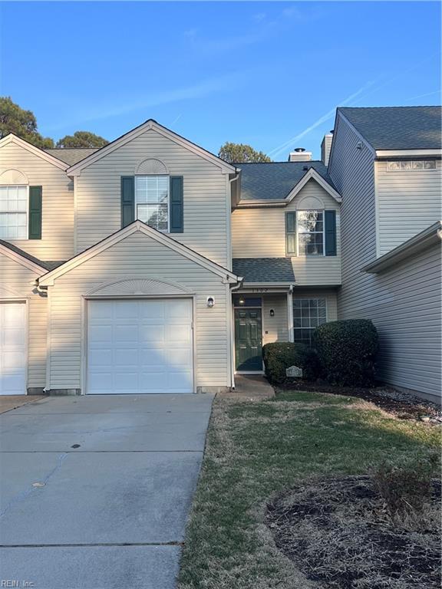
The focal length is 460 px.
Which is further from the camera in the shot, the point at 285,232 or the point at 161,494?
the point at 285,232

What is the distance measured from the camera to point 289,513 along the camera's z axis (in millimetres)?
3867

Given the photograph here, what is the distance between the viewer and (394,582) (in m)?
2.79

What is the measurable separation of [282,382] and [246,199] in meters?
6.19

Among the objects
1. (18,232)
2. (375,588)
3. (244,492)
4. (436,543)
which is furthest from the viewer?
(18,232)

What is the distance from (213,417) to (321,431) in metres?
1.93

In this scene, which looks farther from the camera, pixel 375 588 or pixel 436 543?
pixel 436 543

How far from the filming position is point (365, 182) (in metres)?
12.3

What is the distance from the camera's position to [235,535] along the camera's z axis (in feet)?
11.4

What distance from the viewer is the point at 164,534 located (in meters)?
3.62

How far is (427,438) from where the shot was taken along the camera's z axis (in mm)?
6320

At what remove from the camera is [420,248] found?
8.99 metres

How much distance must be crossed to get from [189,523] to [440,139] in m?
11.6

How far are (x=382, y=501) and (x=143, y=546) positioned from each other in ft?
6.39

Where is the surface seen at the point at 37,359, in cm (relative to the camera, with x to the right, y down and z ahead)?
(-449, 159, 1130)

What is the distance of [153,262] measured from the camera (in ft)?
35.4

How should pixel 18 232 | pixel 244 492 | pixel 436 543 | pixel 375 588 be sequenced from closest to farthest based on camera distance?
pixel 375 588 → pixel 436 543 → pixel 244 492 → pixel 18 232

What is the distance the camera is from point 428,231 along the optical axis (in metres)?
8.12

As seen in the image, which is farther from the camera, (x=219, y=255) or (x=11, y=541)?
(x=219, y=255)

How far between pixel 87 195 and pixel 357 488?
34.7ft

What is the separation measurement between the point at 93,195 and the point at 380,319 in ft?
27.2

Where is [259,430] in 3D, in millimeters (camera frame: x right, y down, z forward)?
(572, 2011, 6805)

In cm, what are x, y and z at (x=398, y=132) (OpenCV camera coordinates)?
(482, -441, 1252)
